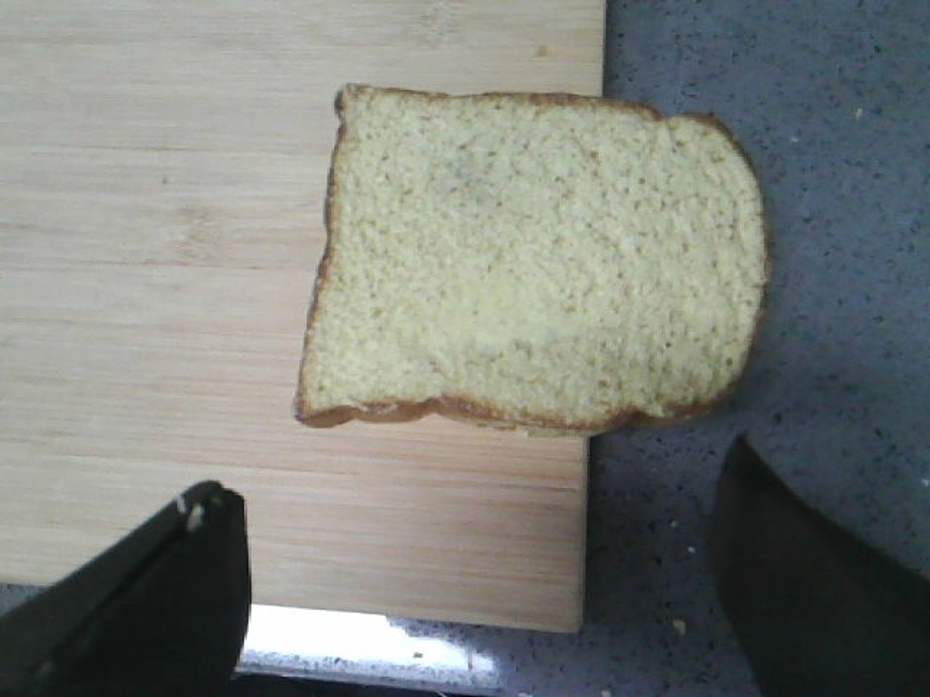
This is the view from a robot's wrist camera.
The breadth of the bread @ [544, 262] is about 0.138m.
